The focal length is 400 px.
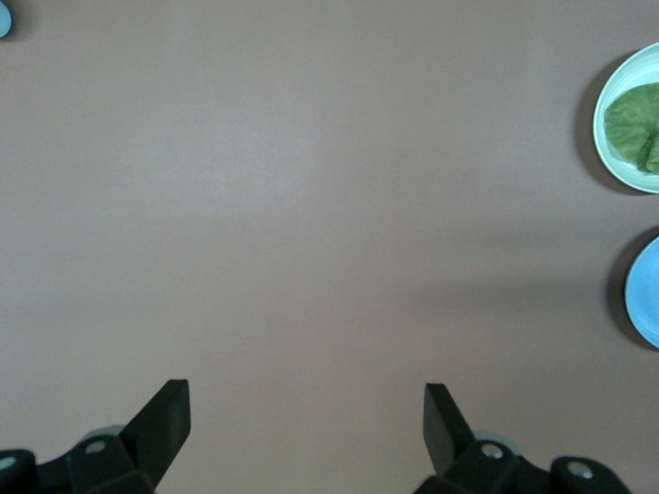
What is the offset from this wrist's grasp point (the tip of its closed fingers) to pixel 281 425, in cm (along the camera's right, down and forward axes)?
(-7.4, 22.7, 49.5)

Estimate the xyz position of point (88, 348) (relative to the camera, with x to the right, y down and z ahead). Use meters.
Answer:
(-0.413, 0.164, 0.668)

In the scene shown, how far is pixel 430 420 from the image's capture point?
13.9cm

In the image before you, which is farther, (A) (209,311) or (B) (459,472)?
(A) (209,311)

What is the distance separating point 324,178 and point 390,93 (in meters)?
0.154

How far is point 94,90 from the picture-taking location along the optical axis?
1.986 ft

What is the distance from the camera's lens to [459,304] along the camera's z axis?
60.6 cm

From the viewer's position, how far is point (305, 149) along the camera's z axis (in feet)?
1.944

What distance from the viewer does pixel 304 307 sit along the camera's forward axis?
0.627 meters

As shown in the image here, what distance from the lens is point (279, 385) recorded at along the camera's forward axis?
649mm

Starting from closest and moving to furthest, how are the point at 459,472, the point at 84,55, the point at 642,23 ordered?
the point at 459,472 < the point at 642,23 < the point at 84,55

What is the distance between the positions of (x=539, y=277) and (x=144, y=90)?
65.5 cm

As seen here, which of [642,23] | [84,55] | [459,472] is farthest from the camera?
[84,55]

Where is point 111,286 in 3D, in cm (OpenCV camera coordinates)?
(-36.2, 5.8, 64.9)

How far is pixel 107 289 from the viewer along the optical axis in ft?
2.133

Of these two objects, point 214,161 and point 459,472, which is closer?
point 459,472

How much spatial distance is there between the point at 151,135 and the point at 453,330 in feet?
1.810

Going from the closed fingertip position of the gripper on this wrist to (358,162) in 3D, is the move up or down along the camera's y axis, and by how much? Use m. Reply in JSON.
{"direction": "up", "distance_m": 0.194}

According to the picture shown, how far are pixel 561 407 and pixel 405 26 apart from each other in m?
0.616

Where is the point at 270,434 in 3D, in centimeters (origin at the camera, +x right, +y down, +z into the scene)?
(-10.4, 30.6, 66.3)

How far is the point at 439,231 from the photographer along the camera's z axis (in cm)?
59.3

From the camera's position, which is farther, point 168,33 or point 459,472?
point 168,33

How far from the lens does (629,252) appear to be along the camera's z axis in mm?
574

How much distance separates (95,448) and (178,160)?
570 millimetres

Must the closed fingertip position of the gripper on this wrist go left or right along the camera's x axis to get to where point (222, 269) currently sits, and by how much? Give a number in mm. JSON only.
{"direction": "left", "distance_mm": 163}

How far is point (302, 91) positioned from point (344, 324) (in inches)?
14.06

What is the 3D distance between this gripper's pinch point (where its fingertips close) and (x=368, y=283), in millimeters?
453
